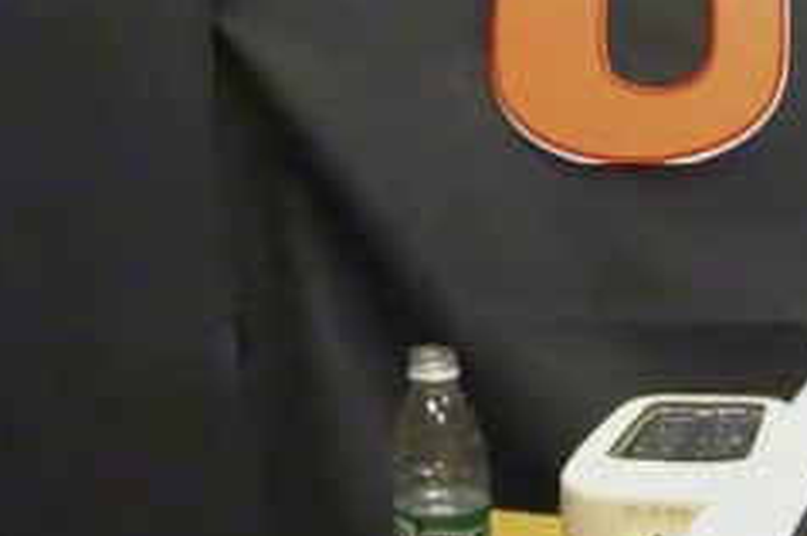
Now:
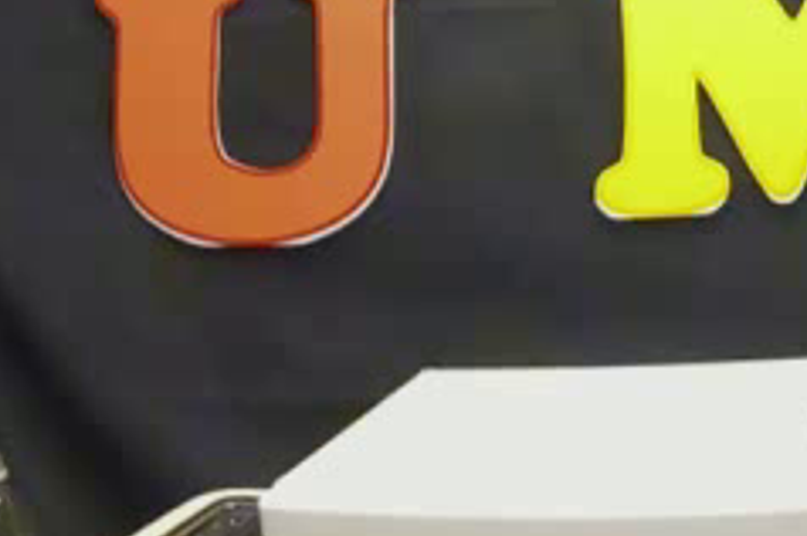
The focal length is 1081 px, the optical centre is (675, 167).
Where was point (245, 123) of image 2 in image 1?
[635, 43]
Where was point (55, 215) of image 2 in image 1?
[419, 131]
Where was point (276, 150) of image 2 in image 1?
[667, 70]
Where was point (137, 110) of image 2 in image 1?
[517, 27]
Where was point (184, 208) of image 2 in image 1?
[566, 125]
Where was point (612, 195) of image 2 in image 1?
out of view
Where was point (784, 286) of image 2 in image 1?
out of view
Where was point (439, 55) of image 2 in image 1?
out of view
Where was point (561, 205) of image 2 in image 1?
out of view
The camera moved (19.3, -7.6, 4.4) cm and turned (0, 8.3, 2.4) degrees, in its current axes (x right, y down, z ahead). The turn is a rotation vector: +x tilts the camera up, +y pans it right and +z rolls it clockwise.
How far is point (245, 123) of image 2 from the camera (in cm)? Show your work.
Same point in image 1: (635, 43)
Lens distortion: too large to triangulate
Depth by eye ≈ 87.3 cm
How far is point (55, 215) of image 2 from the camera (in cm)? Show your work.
Same point in image 1: (419, 131)
Lens distortion: too large to triangulate
Depth by eye ≈ 84.0 cm
